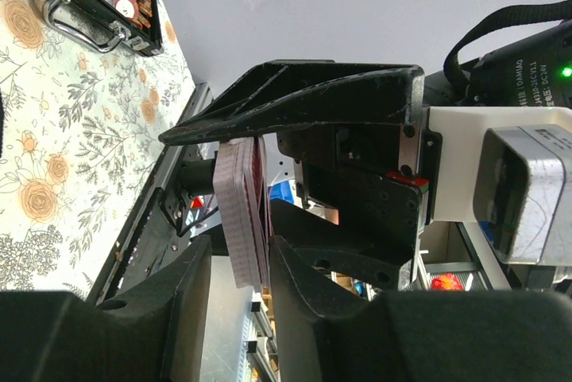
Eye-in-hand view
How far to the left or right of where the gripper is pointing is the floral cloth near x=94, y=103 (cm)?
Looks like 18.3 cm left.
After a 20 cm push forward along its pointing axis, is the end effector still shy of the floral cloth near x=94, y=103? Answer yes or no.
yes
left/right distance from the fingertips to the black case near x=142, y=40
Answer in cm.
14.1 cm left, roughly.
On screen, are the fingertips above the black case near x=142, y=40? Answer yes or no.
No.
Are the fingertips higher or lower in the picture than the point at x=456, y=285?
In the picture, the fingertips appear higher than the point at x=456, y=285.
